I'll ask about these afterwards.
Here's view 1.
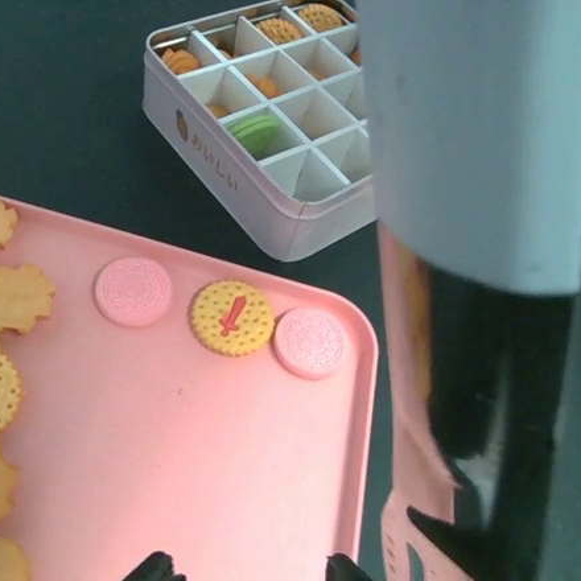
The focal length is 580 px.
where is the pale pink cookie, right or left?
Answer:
left
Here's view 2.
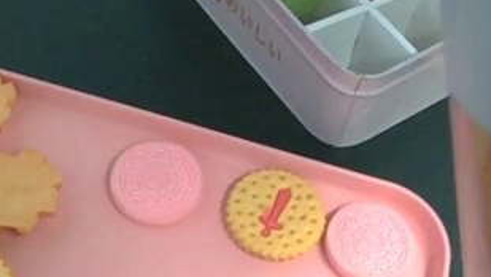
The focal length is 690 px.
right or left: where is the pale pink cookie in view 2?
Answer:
left
